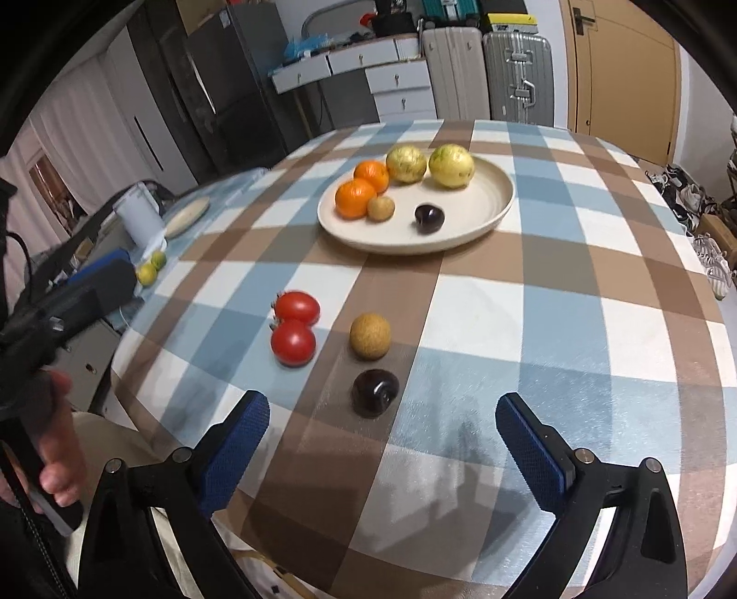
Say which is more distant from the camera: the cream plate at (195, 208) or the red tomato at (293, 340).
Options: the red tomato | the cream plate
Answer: the cream plate
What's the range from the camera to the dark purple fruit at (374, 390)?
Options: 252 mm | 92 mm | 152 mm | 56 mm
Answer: 152 mm
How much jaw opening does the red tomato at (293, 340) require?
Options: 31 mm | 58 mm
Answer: 31 mm
